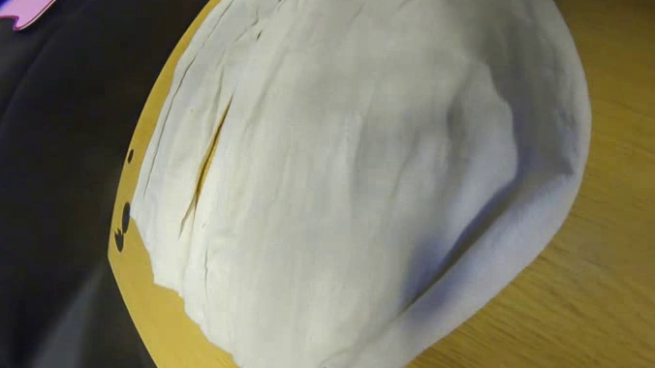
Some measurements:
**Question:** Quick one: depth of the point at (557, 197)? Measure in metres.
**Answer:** Roughly 0.080 metres.

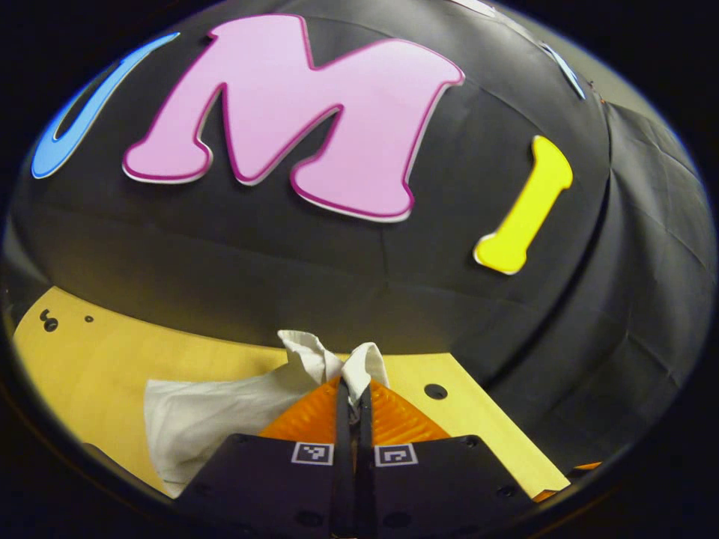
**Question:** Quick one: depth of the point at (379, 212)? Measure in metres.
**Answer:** Roughly 0.275 metres.

